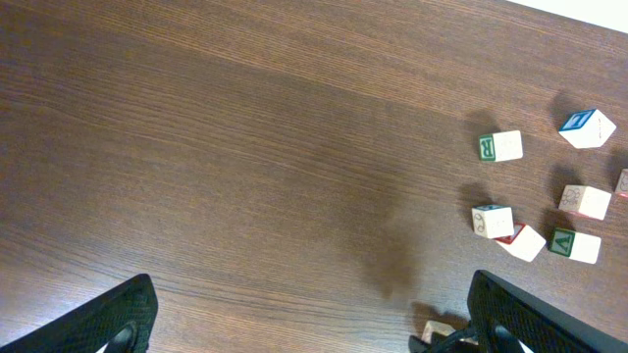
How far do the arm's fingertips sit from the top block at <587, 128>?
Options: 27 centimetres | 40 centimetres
40 centimetres
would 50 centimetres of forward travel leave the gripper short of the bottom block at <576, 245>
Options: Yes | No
No
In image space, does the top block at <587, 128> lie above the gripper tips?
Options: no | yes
yes
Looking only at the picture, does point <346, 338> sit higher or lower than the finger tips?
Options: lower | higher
lower
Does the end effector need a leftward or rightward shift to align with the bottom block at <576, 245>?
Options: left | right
right
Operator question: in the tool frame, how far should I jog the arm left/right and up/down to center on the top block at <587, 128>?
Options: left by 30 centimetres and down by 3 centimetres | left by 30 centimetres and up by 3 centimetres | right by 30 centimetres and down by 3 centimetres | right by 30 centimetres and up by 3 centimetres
right by 30 centimetres and down by 3 centimetres
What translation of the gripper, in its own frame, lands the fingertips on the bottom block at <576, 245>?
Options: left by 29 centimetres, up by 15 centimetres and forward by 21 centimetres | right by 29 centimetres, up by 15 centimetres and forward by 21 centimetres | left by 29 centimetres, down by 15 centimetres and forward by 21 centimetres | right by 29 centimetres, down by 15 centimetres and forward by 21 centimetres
right by 29 centimetres, down by 15 centimetres and forward by 21 centimetres
